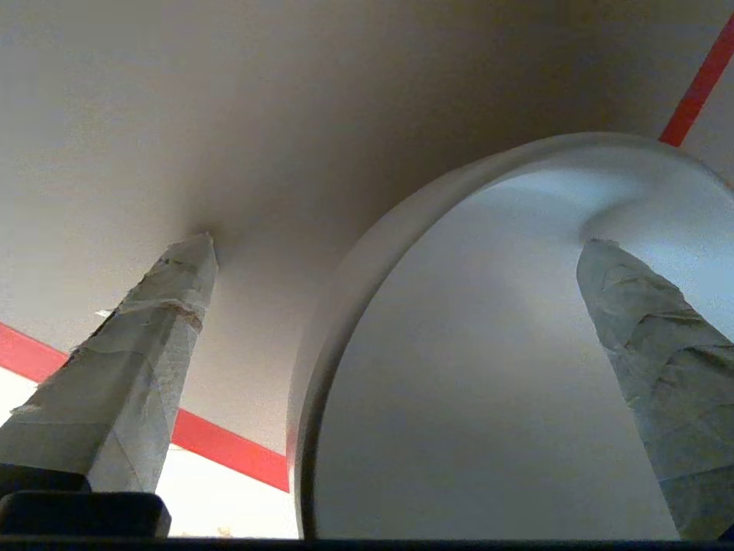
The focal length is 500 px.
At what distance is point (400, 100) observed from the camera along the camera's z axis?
137 millimetres

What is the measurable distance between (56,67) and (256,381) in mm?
87

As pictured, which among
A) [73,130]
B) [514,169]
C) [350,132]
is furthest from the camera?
[350,132]

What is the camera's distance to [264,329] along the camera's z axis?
0.427 ft

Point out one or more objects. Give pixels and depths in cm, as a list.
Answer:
- shelf [96, 115]: 11.3 cm

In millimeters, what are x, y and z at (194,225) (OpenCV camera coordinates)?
(-43, -12, 123)

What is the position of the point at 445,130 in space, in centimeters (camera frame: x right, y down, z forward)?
(2.2, -4.1, 14.2)

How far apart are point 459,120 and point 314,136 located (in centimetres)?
4.3

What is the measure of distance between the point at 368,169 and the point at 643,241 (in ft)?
0.24

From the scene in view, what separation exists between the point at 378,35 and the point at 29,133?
88 millimetres

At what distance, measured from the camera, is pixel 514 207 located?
0.12 m

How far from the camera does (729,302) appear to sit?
117mm

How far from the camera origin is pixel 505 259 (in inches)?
5.23

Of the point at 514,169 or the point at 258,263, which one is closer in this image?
the point at 514,169

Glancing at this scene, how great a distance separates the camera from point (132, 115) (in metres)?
0.12

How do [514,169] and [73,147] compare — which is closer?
[514,169]

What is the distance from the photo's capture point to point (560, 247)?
0.13 m

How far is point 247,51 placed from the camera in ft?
0.40
